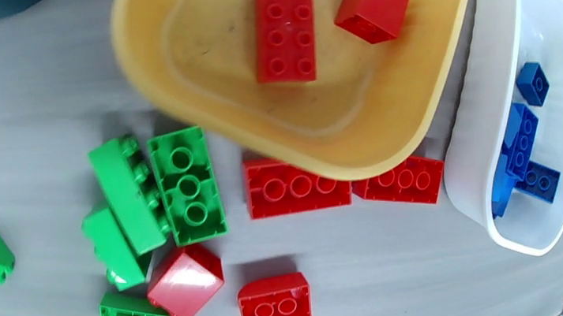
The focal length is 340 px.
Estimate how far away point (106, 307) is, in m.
0.187
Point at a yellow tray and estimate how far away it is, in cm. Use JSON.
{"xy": [384, 137], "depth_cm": 17.0}
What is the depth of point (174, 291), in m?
0.185
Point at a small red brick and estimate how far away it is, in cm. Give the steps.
Location: (275, 302)
Edges: (240, 309), (310, 295)
Size in the image = √((310 − 240)² + (309 − 295)²) = 71 px
Real size ≈ 4.7 cm
Distance from the camera = focal length × real size ÷ size in the image = 340 × 4.7 ÷ 71 = 22.5 cm
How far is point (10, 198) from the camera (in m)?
0.175
